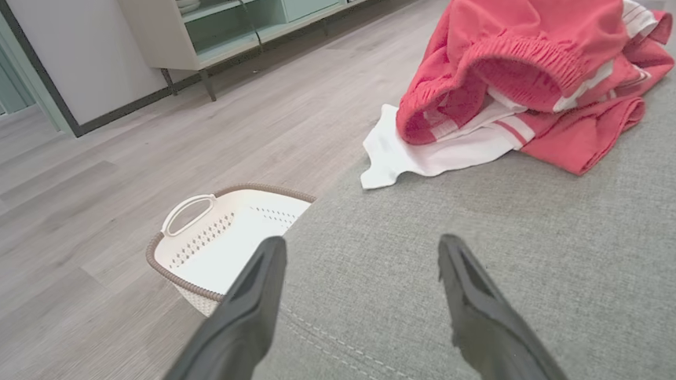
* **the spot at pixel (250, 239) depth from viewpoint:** 0.735 metres
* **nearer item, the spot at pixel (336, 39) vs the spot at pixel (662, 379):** the spot at pixel (662, 379)
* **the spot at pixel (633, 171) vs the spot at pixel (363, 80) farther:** the spot at pixel (363, 80)
